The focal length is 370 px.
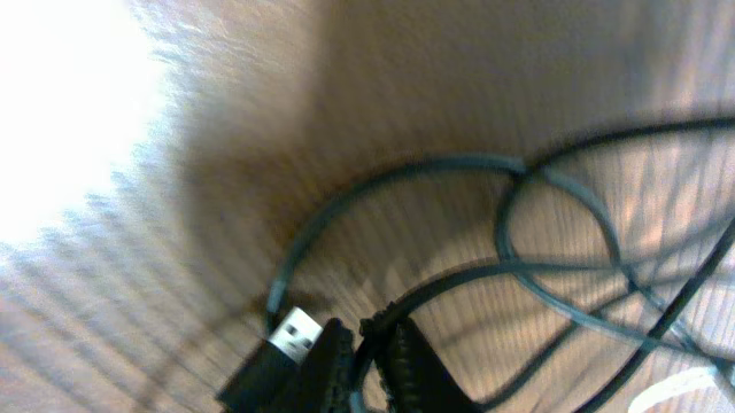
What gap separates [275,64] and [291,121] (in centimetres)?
1.2

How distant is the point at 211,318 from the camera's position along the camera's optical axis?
3.95 inches

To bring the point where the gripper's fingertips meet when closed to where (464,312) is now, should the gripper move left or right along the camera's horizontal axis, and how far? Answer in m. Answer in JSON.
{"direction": "right", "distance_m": 0.035}

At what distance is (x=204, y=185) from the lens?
3.32 inches

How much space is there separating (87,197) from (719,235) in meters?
0.25

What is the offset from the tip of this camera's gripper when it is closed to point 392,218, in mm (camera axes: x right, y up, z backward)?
(7, 31, -11)

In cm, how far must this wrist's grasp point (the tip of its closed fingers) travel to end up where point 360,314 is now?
2.3

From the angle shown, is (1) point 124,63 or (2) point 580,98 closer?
(1) point 124,63

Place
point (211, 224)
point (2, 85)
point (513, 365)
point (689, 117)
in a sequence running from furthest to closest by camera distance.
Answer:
1. point (513, 365)
2. point (689, 117)
3. point (211, 224)
4. point (2, 85)

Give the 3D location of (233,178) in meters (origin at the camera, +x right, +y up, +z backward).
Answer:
(-0.032, 0.007, -0.086)

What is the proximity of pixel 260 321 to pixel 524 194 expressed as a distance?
0.296ft

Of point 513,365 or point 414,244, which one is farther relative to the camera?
point 513,365

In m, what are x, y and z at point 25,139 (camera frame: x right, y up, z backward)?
(-0.064, 0.013, -0.069)

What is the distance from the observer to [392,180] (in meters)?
0.10

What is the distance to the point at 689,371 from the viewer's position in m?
0.24

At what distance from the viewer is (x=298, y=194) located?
93mm

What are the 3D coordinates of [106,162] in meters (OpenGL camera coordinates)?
(-0.054, 0.009, -0.075)

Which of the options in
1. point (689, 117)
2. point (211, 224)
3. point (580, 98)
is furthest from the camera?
point (689, 117)

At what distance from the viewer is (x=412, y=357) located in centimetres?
7.2

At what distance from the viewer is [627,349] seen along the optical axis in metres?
0.20

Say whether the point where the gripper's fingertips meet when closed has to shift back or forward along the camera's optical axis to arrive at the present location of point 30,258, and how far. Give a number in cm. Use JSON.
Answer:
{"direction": "back", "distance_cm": 1.7}

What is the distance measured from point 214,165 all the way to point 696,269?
22.6 cm

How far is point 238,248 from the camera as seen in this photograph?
0.09 meters

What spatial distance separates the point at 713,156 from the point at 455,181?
0.394 ft

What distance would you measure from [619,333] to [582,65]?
0.483 feet

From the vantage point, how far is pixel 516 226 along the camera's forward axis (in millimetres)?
126

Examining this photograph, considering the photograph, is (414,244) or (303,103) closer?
(303,103)
